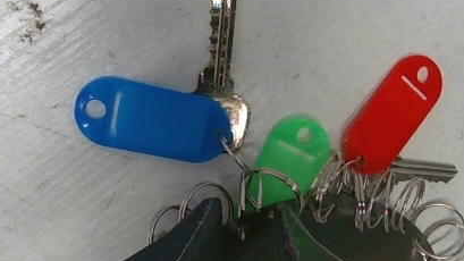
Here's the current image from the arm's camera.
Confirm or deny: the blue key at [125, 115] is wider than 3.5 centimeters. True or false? false
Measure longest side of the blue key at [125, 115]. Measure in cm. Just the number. 4.9
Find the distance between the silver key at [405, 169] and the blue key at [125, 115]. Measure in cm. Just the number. 10.6
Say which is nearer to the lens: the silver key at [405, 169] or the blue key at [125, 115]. blue key
